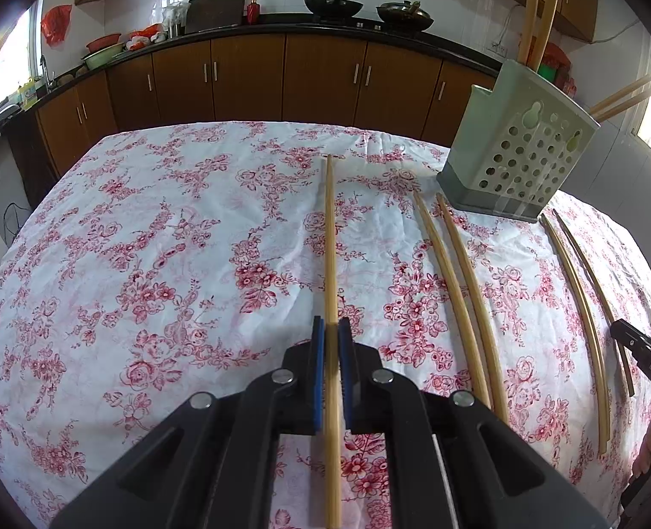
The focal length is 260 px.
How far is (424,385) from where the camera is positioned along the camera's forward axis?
113mm

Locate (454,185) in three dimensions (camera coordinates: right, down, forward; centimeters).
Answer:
(11.5, -7.1, 20.7)

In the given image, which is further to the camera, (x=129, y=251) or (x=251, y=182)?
(x=251, y=182)

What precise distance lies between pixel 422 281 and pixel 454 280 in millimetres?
23

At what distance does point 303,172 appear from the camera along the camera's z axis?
0.696ft

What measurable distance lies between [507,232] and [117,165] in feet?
1.351

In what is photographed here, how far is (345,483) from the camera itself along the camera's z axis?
0.082 metres

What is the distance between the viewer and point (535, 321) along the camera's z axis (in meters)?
0.141

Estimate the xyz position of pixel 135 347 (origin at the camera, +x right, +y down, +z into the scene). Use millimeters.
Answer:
(-100, 44, 106)

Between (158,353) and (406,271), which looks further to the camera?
(406,271)

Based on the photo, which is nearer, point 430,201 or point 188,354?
point 188,354

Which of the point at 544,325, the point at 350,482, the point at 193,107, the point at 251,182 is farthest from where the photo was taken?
the point at 193,107

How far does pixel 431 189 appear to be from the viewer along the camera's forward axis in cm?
22.1

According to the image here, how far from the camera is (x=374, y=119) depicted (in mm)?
1173

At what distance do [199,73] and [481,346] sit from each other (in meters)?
1.484

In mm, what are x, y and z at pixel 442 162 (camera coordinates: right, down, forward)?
(133, -115, 261)

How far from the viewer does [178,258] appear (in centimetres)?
14.5

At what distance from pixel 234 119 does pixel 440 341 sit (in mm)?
1431

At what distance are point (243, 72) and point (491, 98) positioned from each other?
1267 mm

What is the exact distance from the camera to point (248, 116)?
1.167 meters

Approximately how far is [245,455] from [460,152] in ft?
0.806

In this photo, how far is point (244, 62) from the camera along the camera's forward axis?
928 mm

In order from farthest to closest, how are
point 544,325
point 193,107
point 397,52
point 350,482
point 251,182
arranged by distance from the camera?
point 193,107
point 397,52
point 251,182
point 544,325
point 350,482
